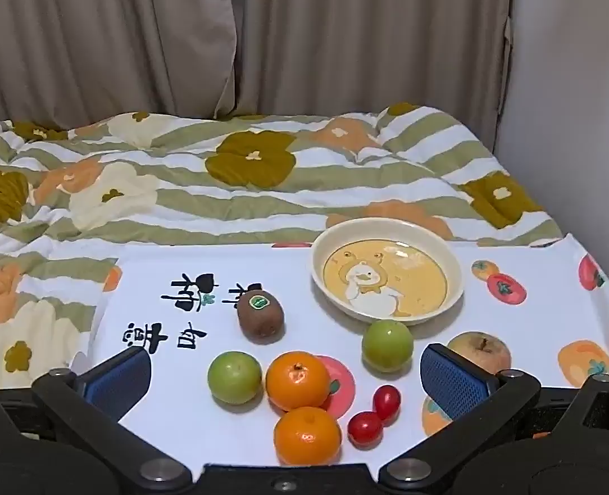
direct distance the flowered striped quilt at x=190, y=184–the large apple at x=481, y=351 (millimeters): 889
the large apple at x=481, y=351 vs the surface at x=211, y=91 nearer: large apple at x=481, y=351
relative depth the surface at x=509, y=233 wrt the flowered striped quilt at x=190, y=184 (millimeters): -153
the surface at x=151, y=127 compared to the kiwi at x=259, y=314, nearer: kiwi at x=259, y=314
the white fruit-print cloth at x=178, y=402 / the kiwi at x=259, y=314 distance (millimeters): 128
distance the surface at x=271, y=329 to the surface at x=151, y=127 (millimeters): 1121
